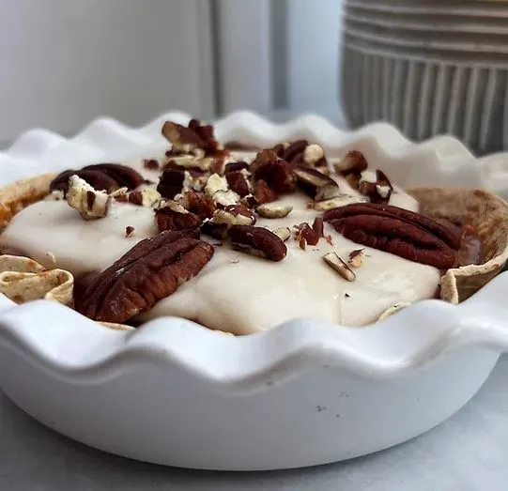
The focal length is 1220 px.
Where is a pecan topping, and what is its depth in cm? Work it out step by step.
Pixel: (397, 233)
Edges: (326, 212), (457, 250)
Size in pixels = √((457 - 326)² + (250 - 212)²) = 136 px
True size ≈ 3.3 cm
Distance = focal length × true size / size in pixels = 1220 × 3.3 / 136 = 29.6 cm
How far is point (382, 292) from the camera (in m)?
0.273
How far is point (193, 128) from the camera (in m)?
0.346
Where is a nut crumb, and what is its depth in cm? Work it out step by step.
Pixel: (86, 199)
Edges: (69, 182), (105, 215)
Size in pixels = √((105 - 69)² + (215 - 182)²) = 49 px
True size ≈ 1.2 cm
Distance = focal length × true size / size in pixels = 1220 × 1.2 / 49 = 29.9 cm
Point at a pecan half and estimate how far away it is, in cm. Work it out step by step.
Pixel: (144, 276)
Edges: (81, 313), (206, 242)
Size in pixels = √((206 - 81)² + (313 - 242)²) = 144 px
True size ≈ 3.1 cm
Distance = focal length × true size / size in pixels = 1220 × 3.1 / 144 = 26.3 cm
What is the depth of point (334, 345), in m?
0.228
